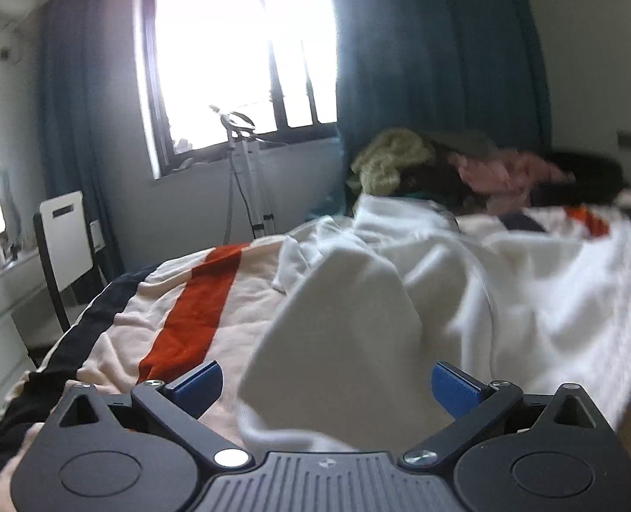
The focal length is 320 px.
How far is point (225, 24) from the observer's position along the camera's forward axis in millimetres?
1591

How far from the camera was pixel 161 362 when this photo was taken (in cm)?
34.1

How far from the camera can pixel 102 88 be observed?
1504mm

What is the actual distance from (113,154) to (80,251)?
756 millimetres

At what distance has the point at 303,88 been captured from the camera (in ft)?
5.797

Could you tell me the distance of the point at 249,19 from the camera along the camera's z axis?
1.591m

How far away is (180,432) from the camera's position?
0.067 metres

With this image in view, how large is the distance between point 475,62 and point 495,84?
18.3 centimetres

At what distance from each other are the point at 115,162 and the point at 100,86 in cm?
53.1

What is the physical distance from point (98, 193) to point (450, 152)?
6.565 feet

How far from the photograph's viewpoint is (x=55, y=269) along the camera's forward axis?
102.9cm

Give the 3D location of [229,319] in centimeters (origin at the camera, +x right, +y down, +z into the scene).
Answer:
(-12.4, 9.1, 45.4)

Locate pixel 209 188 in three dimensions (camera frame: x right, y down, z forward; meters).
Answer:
(-0.609, -0.395, 1.794)

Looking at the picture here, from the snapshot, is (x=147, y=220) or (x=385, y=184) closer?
(x=385, y=184)

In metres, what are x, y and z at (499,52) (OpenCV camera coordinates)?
(1.114, -1.307, 1.494)

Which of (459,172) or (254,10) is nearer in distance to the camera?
(459,172)

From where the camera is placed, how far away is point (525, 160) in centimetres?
126.8

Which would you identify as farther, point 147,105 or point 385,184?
point 147,105

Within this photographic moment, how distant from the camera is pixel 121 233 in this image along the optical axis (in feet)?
5.889

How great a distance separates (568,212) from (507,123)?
138.9cm

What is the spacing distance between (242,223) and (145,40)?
4.670 feet
